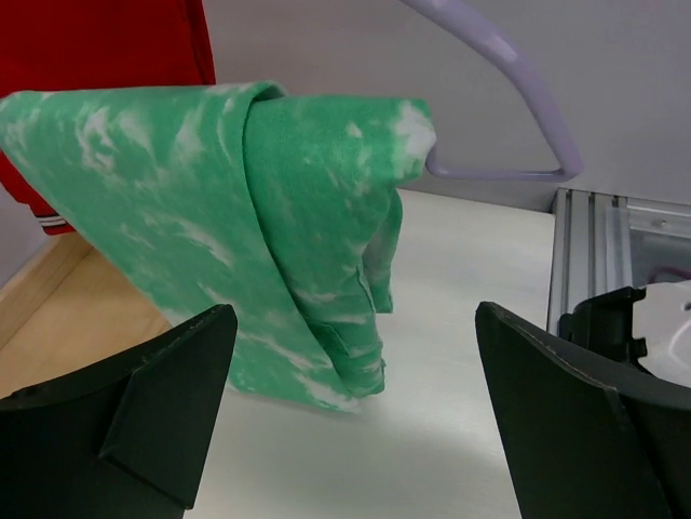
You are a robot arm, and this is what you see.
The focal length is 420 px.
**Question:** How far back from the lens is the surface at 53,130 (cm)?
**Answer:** 21.4 centimeters

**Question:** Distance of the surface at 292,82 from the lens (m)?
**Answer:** 0.602 meters

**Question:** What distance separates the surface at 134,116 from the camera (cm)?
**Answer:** 19.5 centimeters

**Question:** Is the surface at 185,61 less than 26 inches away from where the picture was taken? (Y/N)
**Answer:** Y

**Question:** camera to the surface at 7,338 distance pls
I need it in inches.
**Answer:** 20.4 inches

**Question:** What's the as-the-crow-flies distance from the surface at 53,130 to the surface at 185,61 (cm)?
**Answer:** 16.4 centimeters

